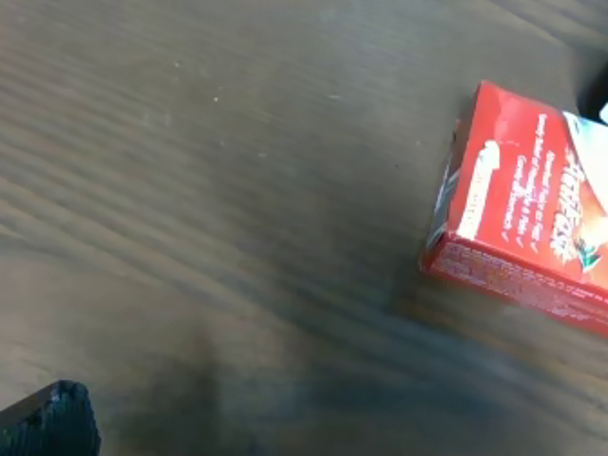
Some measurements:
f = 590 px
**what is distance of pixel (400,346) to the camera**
198mm.

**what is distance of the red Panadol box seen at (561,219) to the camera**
189mm.

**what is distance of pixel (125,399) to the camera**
183mm.

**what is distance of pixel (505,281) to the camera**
195mm.

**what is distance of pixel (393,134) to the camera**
238mm.

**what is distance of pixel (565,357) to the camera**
201mm.

